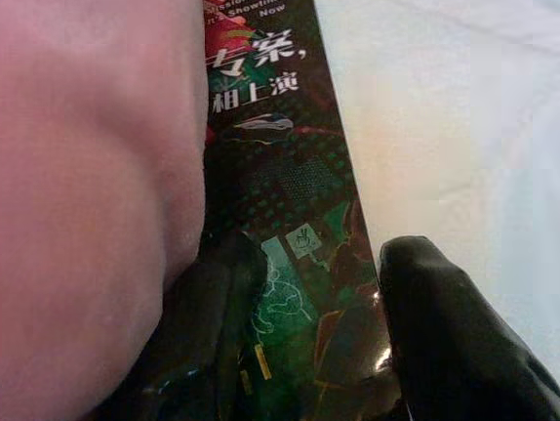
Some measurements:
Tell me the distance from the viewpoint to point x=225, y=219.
~112 mm
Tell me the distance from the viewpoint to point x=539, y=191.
~125 mm
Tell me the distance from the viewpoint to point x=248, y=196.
~114 mm
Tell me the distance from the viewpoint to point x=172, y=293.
~70 mm
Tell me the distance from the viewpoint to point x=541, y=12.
~157 mm
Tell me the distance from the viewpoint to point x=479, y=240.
~120 mm
